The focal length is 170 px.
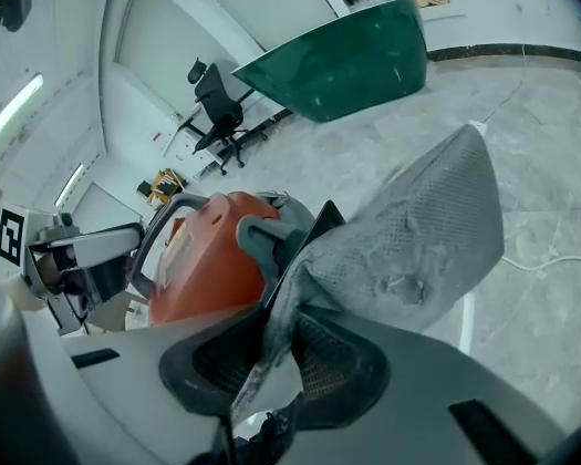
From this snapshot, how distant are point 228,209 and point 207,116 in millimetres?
2360

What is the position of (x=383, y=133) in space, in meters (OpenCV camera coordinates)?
(0.458, -0.470, 0.683)

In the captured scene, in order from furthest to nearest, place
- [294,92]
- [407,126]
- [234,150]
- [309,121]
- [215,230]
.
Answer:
[234,150]
[309,121]
[294,92]
[407,126]
[215,230]

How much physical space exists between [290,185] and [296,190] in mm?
74

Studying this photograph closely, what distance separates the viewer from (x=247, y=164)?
152.7 centimetres

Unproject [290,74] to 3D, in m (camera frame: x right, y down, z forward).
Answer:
(0.019, -0.905, 0.736)

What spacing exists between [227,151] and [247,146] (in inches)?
17.44

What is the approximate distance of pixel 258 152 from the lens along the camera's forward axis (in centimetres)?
153.0

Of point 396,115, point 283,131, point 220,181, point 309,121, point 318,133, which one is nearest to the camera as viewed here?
point 396,115

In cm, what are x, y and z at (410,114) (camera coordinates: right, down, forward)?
(61.3, -57.7, 63.6)

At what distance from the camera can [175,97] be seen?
173.4 cm

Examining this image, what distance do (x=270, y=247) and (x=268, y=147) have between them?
1.56 meters

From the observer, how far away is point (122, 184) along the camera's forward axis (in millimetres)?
3750

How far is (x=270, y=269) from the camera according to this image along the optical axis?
12.2 cm

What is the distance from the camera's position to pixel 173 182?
10.638ft

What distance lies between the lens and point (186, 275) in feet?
0.37

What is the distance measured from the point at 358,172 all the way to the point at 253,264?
2.237ft

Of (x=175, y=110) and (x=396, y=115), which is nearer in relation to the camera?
(x=396, y=115)

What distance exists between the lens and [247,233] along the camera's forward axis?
4.23 inches

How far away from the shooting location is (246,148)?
187.7cm

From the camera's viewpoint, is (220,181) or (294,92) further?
(220,181)

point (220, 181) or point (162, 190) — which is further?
point (162, 190)

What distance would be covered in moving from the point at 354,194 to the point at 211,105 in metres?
1.75
